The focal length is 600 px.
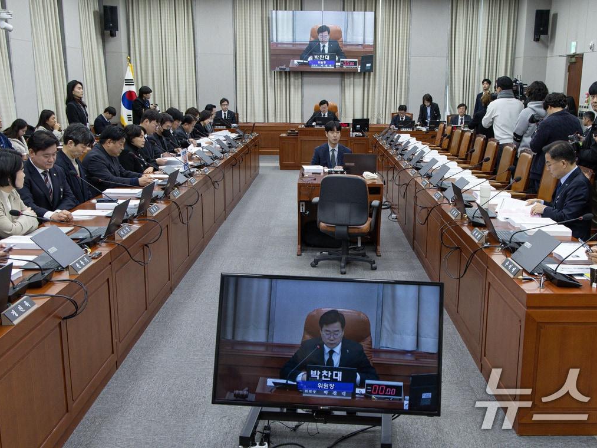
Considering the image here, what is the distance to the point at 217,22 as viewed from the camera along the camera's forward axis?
461 inches

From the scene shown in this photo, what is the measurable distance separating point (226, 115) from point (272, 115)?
5.18 feet

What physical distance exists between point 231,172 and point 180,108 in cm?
551

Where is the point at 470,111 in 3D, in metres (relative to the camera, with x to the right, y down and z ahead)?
(3.47, -2.28, 12.08)

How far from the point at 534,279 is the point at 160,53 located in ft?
34.6

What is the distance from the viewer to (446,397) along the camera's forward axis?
110 inches

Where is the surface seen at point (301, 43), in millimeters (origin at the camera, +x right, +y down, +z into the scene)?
(57, -3483, 11547)

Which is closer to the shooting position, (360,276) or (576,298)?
(576,298)

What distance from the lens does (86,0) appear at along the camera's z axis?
1030cm

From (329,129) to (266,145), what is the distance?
627cm

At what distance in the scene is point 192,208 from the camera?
4.73 metres

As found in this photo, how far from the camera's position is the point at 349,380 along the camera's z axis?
1.89 m

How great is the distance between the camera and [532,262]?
2360 millimetres

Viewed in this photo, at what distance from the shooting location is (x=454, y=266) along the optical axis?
11.7 feet

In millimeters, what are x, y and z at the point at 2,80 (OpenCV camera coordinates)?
(-3715, -1799, 7495)

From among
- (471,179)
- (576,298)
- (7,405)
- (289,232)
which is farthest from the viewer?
(289,232)

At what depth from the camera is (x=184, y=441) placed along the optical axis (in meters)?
2.40

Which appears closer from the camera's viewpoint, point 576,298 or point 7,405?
point 7,405

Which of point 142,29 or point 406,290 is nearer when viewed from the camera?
point 406,290

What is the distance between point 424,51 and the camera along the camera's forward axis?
464 inches

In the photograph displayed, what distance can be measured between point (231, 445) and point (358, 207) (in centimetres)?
246

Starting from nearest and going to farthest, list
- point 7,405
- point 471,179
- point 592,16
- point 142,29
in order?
point 7,405, point 471,179, point 592,16, point 142,29

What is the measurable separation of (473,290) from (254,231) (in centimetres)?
313
